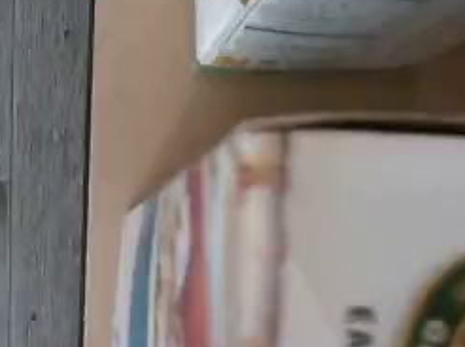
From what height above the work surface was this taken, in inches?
12.5
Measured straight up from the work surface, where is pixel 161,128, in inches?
0.0
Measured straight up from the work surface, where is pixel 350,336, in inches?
8.1
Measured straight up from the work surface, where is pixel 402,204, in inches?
8.1
